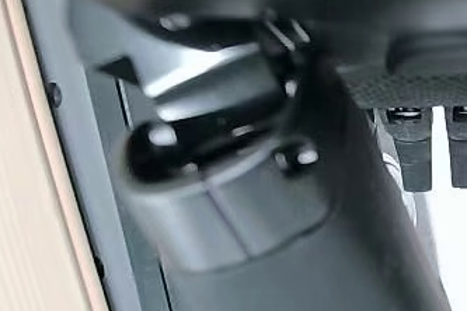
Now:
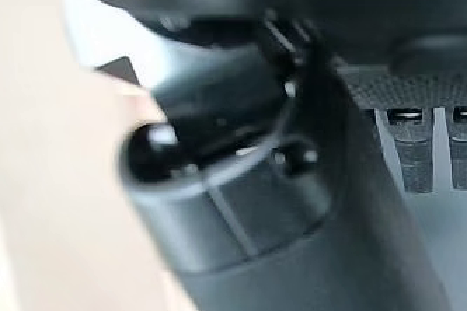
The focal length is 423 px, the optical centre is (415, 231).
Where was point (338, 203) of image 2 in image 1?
on the gripper
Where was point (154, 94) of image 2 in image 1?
on the gripper
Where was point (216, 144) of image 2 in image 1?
on the gripper
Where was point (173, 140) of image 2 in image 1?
on the gripper
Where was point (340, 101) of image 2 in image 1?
on the gripper
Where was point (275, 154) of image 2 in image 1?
on the gripper
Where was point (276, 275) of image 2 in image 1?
on the gripper
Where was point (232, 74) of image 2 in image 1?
on the gripper
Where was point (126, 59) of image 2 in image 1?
on the gripper
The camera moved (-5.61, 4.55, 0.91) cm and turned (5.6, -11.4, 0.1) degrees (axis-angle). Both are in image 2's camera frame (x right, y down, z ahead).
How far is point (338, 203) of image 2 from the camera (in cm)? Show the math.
In image 1: it moves with the camera, so can't triangulate
Depth ≈ 6.0 cm
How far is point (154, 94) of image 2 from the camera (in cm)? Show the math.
In image 1: it moves with the camera, so can't triangulate
Depth ≈ 5.6 cm
